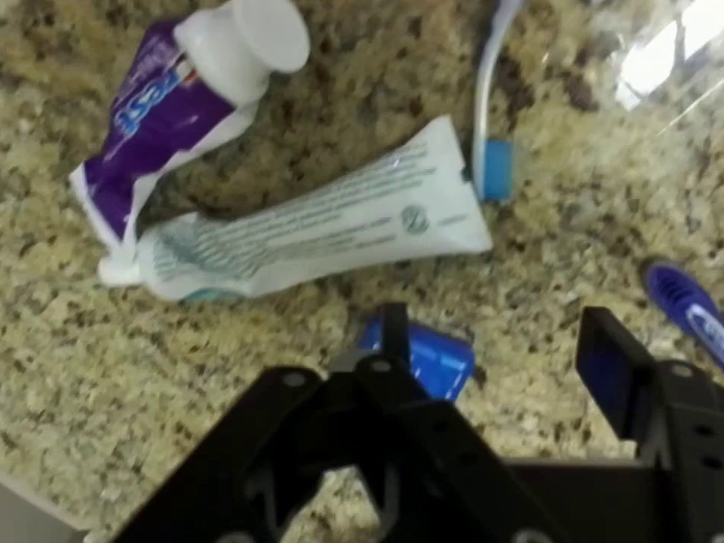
The surface at (601, 124) appears at a camera distance of 19.5 centimetres.
The distance between the lens and the toothbrush at (485, 97) is 19.8 centimetres.
When the surface at (696, 461) and the white tube at (325, 218) are compared by distance to the camera, the closer is the surface at (696, 461).
From the viewpoint of this photo, the surface at (510, 185) is 21.0 centimetres away.
The actual distance between the surface at (404, 271) and the surface at (383, 101) is close to 7.2 centimetres.
